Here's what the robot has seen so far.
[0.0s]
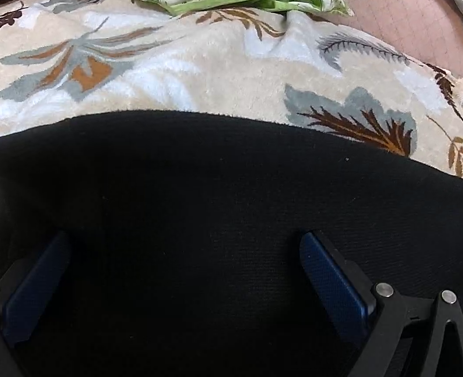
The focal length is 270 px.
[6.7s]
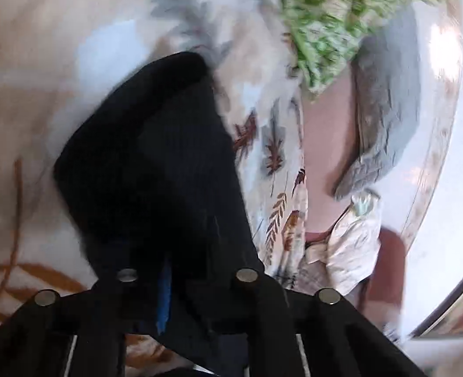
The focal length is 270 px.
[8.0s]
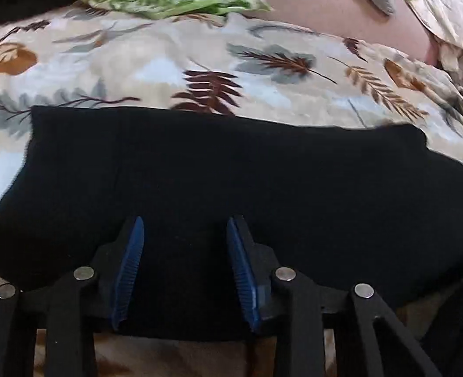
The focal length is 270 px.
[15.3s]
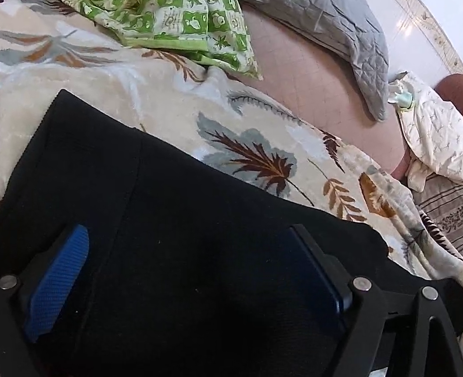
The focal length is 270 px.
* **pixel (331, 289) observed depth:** 3.1 inches
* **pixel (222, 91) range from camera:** 14.0 inches
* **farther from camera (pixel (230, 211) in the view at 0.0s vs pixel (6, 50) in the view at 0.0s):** pixel (6, 50) in the view at 0.0s
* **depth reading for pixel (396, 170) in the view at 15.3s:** 29.1 inches
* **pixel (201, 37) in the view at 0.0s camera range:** 7.3 inches
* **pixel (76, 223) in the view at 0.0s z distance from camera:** 3.8 inches
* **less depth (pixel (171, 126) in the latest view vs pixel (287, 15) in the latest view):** pixel (171, 126) in the latest view
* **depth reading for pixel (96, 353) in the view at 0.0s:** 3.2 inches
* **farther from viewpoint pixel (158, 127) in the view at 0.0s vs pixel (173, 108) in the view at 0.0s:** pixel (173, 108) in the view at 0.0s
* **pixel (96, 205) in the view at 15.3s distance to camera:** 4.6 inches
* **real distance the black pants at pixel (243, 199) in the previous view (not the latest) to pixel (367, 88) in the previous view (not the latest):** 13.1 inches
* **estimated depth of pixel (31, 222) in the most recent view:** 3.5 inches
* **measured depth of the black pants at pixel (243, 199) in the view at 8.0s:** 5.5 inches
